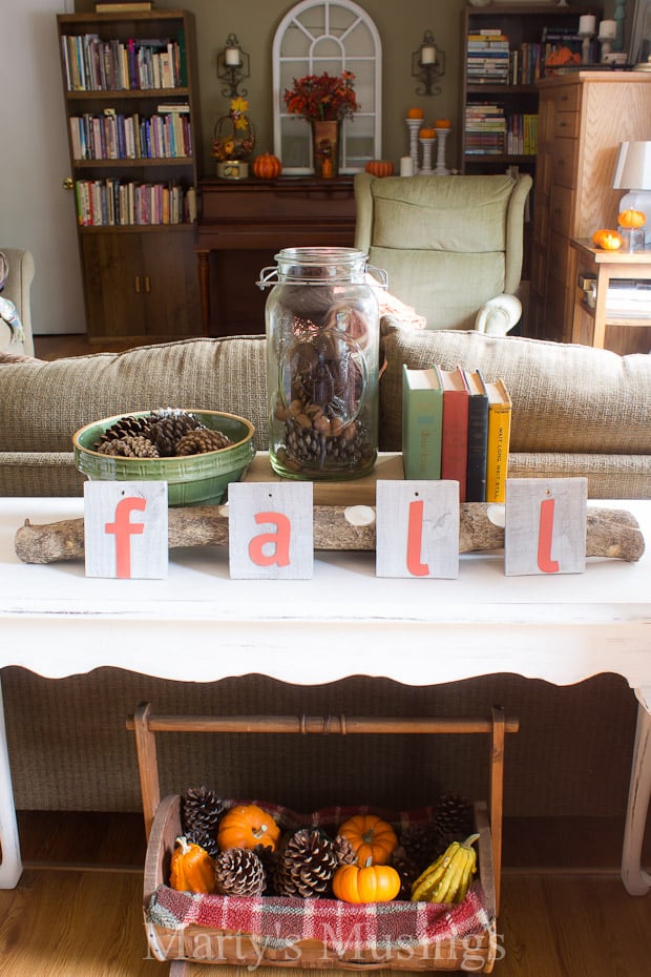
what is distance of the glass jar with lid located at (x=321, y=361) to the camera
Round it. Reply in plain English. 7 feet from the camera.
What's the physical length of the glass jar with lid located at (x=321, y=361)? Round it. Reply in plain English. Maybe 1 foot.
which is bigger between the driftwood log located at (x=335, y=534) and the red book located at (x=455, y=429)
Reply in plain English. That's the driftwood log.
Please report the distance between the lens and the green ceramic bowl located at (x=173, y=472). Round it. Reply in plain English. Somewhere near 7 feet.
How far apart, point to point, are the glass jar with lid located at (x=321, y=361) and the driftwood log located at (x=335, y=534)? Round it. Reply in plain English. They're about 1 foot apart.
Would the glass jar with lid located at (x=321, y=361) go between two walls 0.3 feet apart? no
